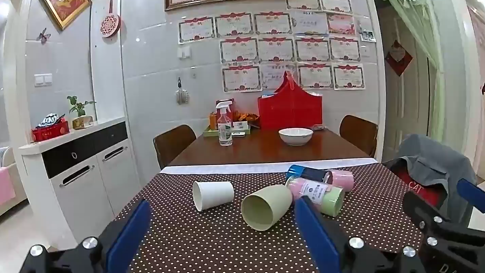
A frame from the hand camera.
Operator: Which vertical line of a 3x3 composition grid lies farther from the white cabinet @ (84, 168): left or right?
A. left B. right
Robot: B.
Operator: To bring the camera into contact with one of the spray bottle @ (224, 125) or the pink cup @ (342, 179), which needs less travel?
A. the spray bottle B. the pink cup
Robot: B.
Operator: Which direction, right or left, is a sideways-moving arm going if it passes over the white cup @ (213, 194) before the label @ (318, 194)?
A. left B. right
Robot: B.
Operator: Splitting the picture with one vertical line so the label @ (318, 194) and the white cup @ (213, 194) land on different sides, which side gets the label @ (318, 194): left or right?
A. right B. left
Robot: A.
